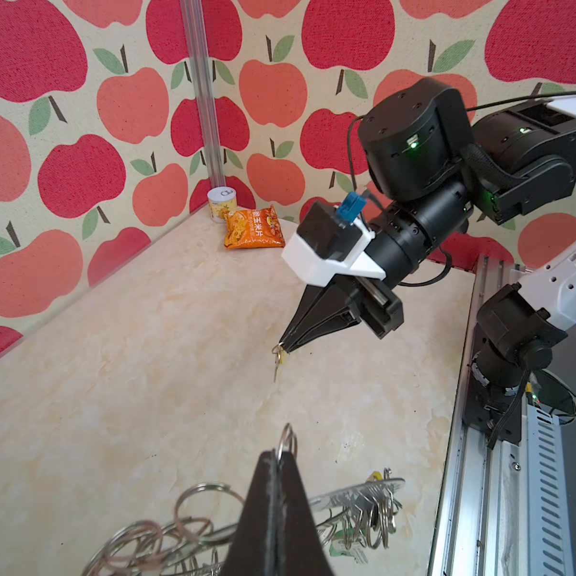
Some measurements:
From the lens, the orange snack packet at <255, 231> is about 30 in away.
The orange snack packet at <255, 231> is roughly 5 in across.
